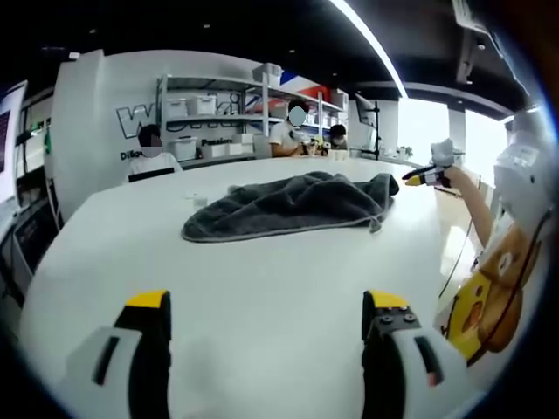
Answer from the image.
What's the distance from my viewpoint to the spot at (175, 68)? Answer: 1.821 m
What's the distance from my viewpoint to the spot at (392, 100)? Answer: 4.274 m
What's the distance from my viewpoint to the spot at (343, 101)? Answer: 4.559 m
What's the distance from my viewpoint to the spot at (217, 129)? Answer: 2.500 m
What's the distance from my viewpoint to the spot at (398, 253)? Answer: 0.228 m
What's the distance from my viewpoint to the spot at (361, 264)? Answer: 0.216 m
